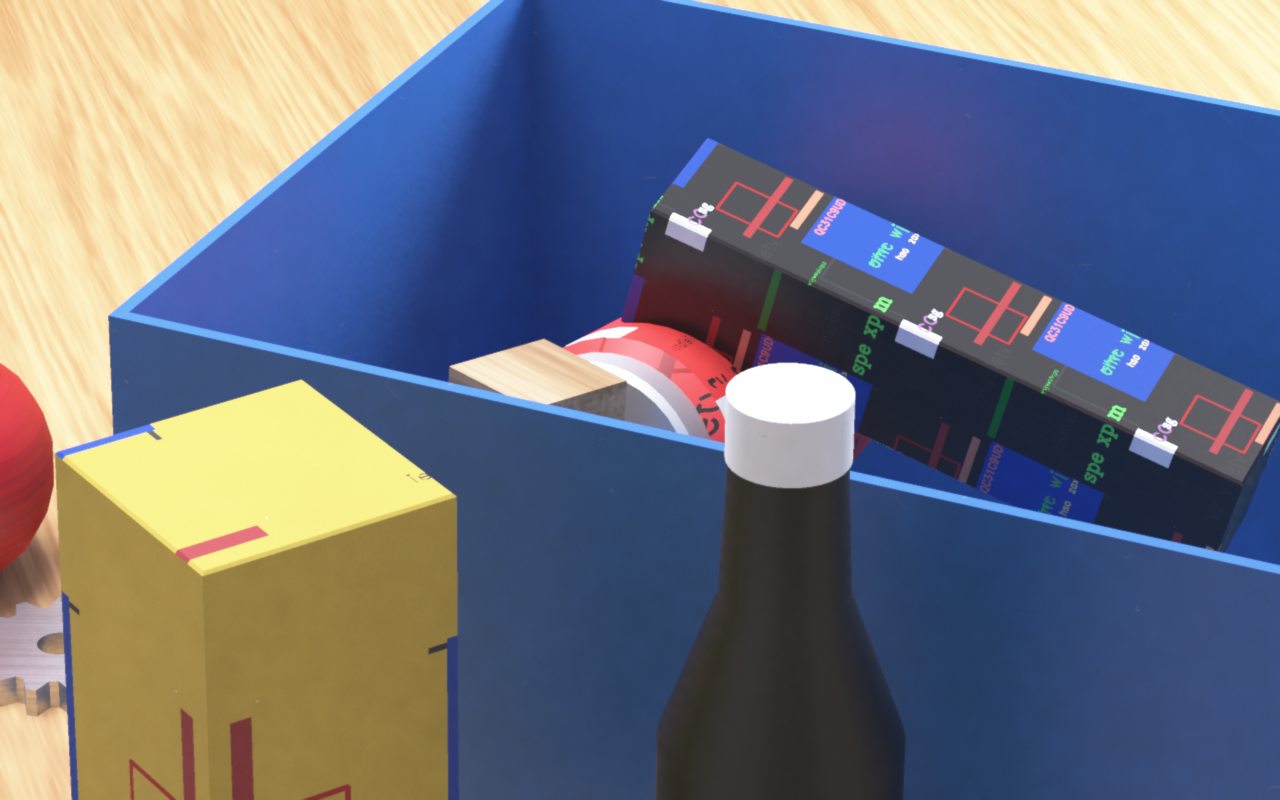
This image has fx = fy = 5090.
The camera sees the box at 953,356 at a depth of 4.6 feet.
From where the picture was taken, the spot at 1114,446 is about 4.6 feet away.
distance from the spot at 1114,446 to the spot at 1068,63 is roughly 1.8 feet
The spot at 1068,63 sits 6.3 feet from the camera.
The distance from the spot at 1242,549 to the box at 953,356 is 0.6 feet.
